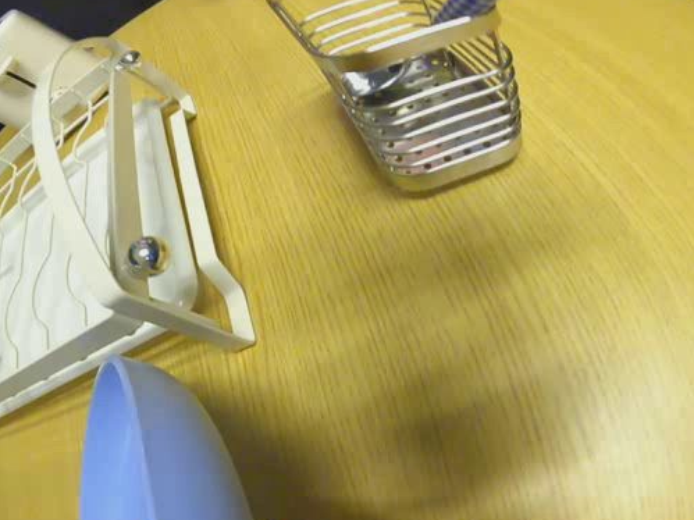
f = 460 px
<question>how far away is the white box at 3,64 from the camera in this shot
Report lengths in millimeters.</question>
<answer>305</answer>
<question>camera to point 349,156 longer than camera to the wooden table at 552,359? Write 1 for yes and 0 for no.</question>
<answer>1</answer>
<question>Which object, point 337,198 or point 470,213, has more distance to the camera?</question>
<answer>point 337,198</answer>
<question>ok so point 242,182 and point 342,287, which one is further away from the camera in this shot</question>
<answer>point 242,182</answer>
